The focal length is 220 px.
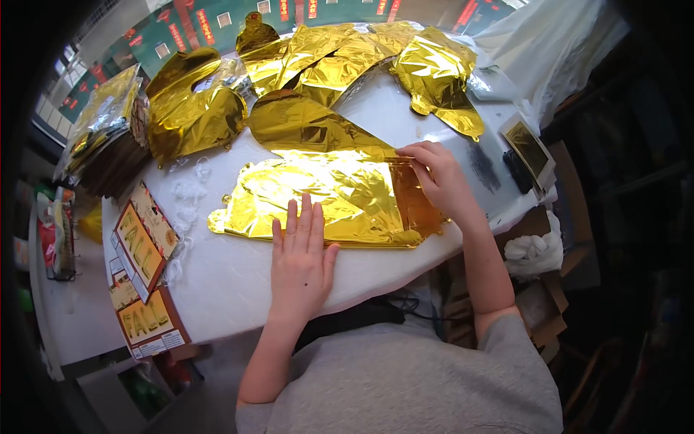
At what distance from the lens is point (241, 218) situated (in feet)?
1.034

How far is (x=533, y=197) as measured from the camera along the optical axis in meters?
0.426

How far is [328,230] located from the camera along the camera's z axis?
1.078 feet

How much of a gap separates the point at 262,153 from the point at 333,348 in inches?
13.36

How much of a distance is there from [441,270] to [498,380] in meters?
0.838

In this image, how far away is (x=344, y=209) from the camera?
33.7 cm

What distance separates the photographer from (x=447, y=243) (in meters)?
0.367

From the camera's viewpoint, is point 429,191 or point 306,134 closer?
point 429,191

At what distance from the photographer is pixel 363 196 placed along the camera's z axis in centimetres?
35.5

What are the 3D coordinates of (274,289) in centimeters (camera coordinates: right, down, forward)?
(-11.3, 8.4, 29.5)

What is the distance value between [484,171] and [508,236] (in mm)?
365

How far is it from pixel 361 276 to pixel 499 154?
428 millimetres

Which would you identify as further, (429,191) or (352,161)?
(352,161)

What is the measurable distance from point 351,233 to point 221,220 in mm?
213

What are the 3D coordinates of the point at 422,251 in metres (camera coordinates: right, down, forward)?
(0.114, 0.035, 0.360)

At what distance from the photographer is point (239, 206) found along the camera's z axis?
1.044ft

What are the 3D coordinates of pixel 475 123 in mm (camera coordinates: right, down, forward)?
(277, -247, 413)

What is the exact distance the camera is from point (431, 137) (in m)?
0.399

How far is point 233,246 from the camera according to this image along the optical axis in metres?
0.316

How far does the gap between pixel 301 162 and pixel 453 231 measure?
11.42 inches
